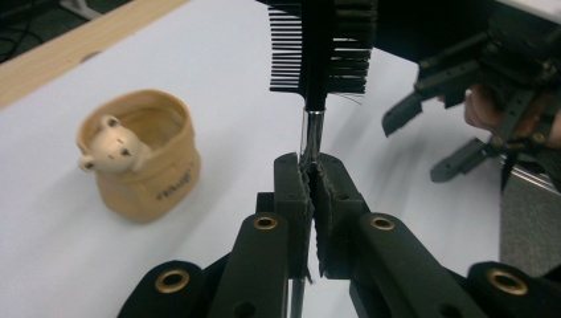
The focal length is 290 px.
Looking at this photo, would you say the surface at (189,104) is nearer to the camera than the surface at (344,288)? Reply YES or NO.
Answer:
NO
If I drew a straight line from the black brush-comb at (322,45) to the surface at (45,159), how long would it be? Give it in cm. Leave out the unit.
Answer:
29.8
